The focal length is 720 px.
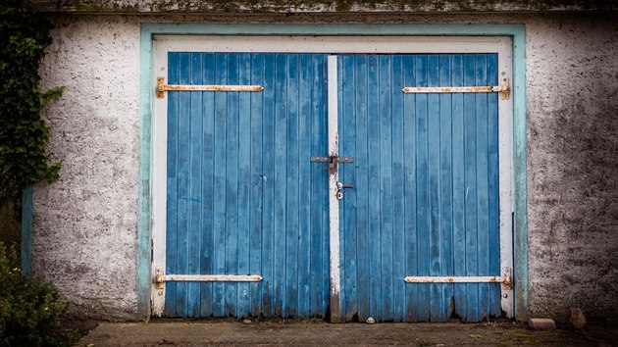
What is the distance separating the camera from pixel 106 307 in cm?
574

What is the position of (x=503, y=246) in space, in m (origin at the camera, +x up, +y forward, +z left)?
(-0.59, 5.82, -1.57)

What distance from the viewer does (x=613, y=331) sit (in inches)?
219

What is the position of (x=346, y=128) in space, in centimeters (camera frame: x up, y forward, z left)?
(36, 586, -31)

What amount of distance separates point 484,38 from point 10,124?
3.79 meters

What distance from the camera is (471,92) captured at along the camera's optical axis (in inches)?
230

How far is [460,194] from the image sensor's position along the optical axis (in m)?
5.83

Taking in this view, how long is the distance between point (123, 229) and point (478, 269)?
2860 millimetres

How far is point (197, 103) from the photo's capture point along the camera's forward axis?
5.85 meters

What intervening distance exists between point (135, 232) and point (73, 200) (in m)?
0.56

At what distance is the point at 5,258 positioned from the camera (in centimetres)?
501

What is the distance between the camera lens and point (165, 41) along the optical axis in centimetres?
587

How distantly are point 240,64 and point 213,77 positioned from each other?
249 mm

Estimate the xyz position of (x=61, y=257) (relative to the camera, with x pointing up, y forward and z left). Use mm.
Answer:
(-664, 5730, 1962)

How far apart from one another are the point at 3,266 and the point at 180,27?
2248 mm

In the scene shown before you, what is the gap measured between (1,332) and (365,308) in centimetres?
272

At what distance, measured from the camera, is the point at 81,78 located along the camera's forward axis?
577 centimetres

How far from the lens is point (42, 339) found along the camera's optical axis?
193 inches
